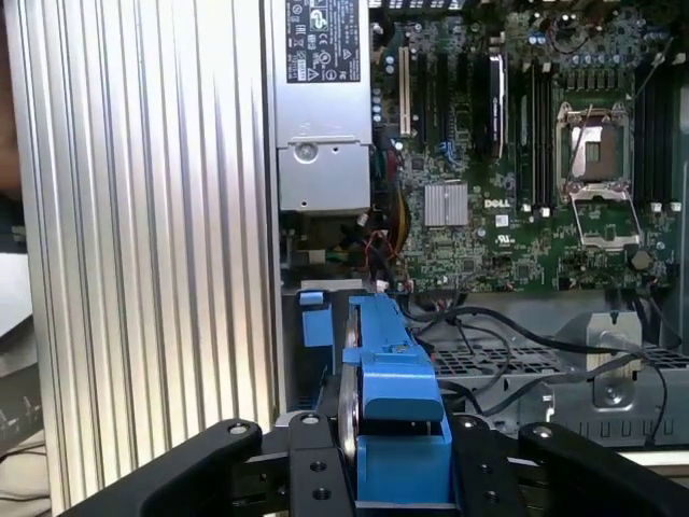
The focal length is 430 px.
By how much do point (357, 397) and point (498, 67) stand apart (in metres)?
0.352

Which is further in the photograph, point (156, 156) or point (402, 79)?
point (156, 156)

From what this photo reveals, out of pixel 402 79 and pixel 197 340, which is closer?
pixel 402 79

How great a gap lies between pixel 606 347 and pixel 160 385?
45.3 cm

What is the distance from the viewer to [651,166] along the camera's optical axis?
44.2 centimetres

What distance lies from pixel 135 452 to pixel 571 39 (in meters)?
0.649

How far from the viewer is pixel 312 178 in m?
0.297

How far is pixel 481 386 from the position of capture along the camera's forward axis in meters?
0.376

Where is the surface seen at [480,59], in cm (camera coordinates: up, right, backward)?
(19.0, 12.7, -39.3)

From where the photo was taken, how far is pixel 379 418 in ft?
0.325

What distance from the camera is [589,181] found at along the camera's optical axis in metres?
0.440

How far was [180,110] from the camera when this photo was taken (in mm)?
453

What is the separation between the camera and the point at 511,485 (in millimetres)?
83

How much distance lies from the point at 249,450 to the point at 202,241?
0.394 meters

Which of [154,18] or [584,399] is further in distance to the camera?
[154,18]

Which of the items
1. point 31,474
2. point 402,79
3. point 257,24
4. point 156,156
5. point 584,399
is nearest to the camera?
point 257,24

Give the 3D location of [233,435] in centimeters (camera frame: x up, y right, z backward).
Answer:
(-4.1, -2.6, -10.1)

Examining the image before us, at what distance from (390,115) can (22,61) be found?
0.405 m

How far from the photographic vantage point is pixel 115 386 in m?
0.477

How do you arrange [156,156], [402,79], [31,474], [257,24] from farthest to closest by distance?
[31,474], [156,156], [402,79], [257,24]

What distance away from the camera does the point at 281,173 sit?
0.972 ft

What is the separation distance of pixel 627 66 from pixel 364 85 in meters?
0.322

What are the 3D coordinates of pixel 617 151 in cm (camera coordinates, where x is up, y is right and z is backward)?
(11.8, 28.5, -43.9)
